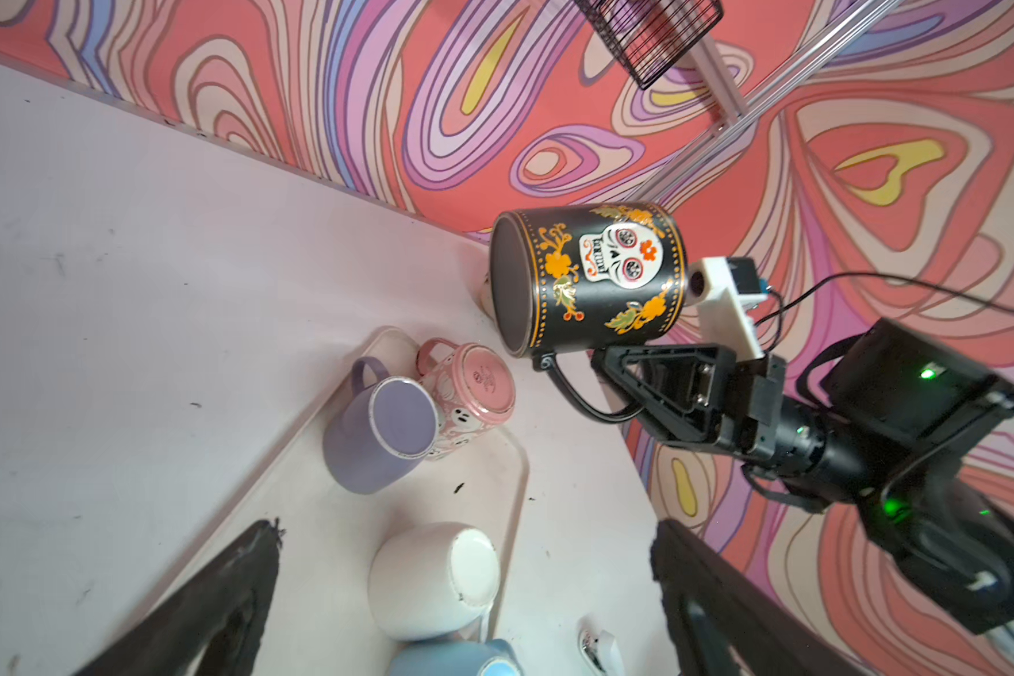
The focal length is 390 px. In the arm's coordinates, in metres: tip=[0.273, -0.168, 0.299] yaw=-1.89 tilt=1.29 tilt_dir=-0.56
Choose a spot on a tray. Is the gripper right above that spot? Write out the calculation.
Tray: pixel (322, 636)
Going straight down, the gripper lands at: (192, 648)
Offset right in the image ≈ 0.087 m
Offset up in the image ≈ 0.010 m
Image right, in the arm's axes = (cos(yaw), sin(yaw)) = (cos(-1.89), sin(-1.89)) = (-0.314, -0.949)
Image up, in the arm's axes = (-sin(yaw), cos(yaw)) = (0.949, -0.314)
Move = offset right * image right + offset up * image up = 0.087 * (-0.314, -0.949) + 0.010 * (0.949, -0.314) = (-0.018, -0.086) m
Target = tip + move = (0.273, -0.168) + (-0.018, -0.086) = (0.255, -0.254) m
Length of the move = sqrt((-0.018)^2 + (-0.086)^2) = 0.088 m
Lined up (within 0.02 m)? 0.088 >= 0.02, so no
